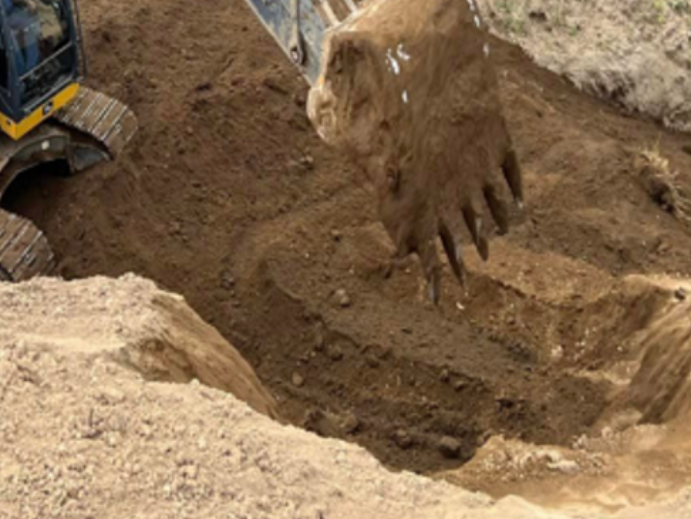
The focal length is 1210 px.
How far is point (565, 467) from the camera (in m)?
6.836
